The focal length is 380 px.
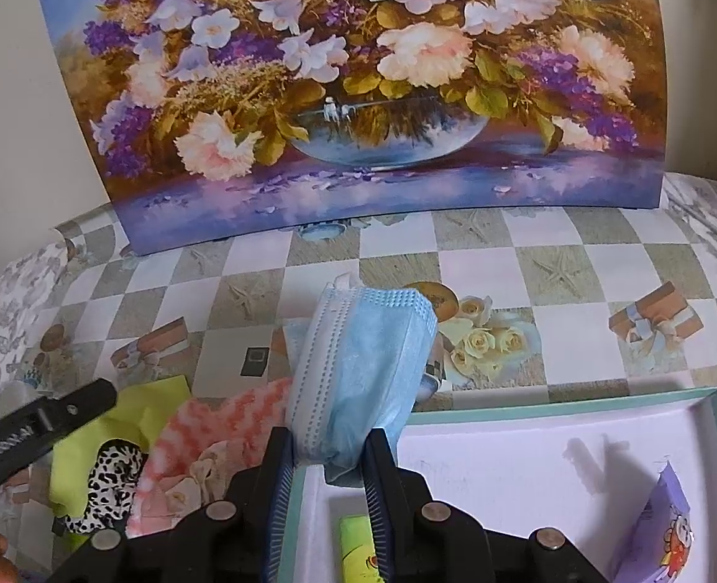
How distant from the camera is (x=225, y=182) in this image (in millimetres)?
346

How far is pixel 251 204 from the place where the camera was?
14.12 inches

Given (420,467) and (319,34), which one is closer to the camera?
(420,467)

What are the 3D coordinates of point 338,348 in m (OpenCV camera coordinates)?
(-0.006, 0.019, 0.124)

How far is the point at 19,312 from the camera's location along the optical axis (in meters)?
0.417

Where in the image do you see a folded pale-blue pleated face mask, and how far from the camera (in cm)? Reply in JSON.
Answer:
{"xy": [366, 371], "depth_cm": 12.0}

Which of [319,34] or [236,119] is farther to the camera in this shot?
[236,119]

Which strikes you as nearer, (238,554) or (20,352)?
(238,554)

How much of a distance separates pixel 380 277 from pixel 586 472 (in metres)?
0.212

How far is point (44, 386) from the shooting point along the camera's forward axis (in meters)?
0.313

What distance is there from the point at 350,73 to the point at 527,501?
33.4cm

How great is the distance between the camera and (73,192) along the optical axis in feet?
1.465

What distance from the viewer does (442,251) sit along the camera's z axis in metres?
0.315

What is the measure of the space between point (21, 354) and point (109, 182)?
0.267 m

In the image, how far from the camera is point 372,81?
11.17 inches

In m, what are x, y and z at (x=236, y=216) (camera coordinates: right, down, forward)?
(-0.121, -0.078, 0.367)

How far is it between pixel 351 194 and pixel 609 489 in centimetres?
31.3

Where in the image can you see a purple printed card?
(657, 547)

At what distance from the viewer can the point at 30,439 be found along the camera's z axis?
10.1 cm
